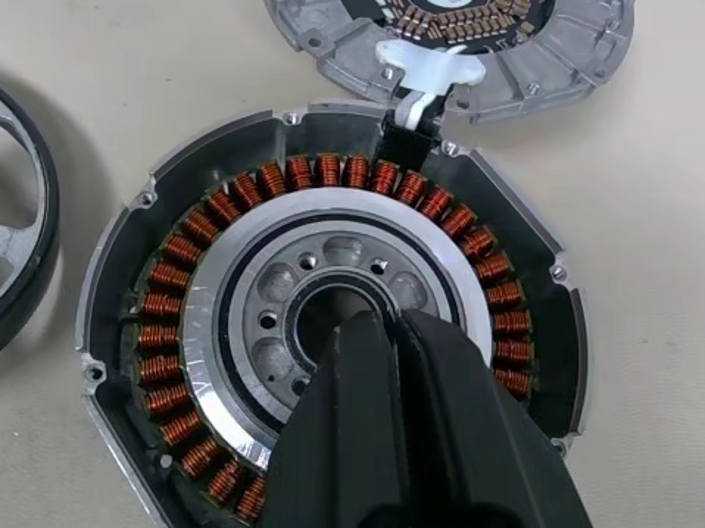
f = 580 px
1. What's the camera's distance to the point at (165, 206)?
Maybe 0.113 m.
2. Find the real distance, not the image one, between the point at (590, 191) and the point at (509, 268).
0.047 m or so.
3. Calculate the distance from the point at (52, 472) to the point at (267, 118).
About 0.082 m.
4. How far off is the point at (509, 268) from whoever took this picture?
0.122 m from the camera.
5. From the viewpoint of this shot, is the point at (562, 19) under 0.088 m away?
no
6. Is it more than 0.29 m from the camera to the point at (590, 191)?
no
